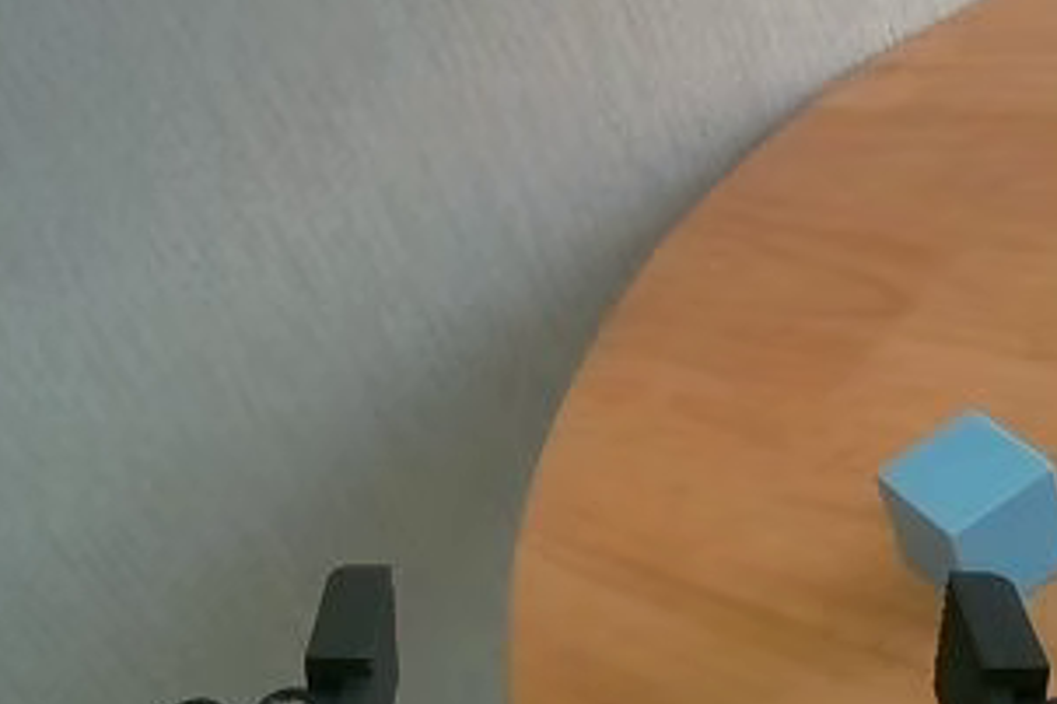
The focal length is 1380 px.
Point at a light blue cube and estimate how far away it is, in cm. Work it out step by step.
Position in the image: (974, 495)
Edges: (940, 432), (1018, 589)
Size in the image = √((1018 − 940)² + (589 − 432)²) = 175 px
Physical size ≈ 3.9 cm
Distance from the camera = focal length × physical size ÷ size in the image = 1380 × 3.9 ÷ 175 = 30.8 cm
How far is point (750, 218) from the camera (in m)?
0.497
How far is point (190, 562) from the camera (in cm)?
55.0
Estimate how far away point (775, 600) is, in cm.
34.4
